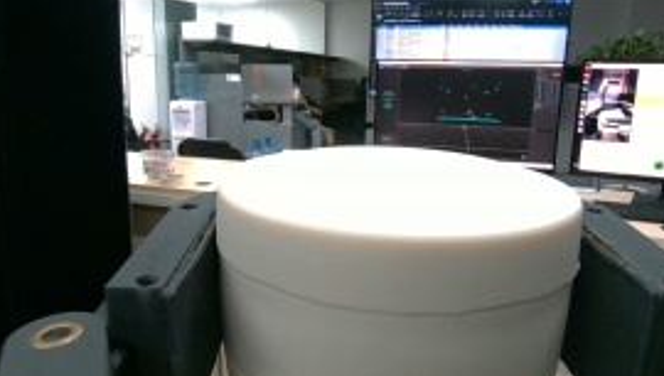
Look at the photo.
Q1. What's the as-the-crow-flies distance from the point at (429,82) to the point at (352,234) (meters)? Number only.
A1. 1.67

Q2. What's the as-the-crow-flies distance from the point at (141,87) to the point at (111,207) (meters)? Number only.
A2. 3.11

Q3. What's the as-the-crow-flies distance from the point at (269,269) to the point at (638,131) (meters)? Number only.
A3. 1.76

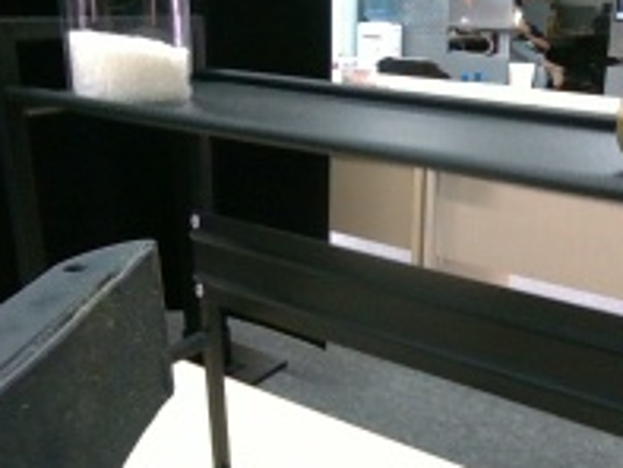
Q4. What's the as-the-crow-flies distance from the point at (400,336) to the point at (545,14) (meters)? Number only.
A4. 5.37

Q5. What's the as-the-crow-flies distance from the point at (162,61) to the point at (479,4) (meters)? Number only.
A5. 4.39

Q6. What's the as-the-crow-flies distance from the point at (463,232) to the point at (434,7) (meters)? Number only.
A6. 3.10

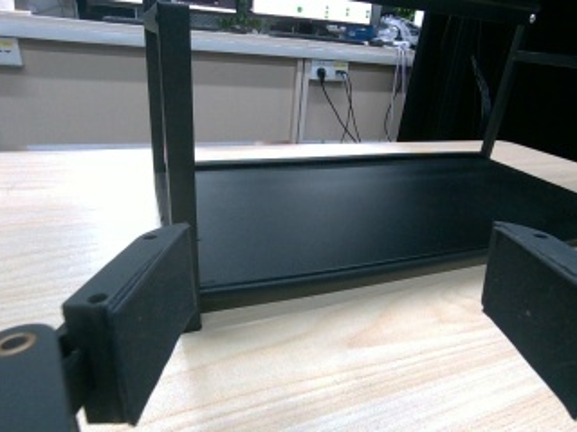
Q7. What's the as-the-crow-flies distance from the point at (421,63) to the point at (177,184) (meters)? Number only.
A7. 1.41

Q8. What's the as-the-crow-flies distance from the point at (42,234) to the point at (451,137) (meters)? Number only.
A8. 1.44

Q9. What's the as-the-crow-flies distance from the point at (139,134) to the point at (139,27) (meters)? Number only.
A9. 0.35

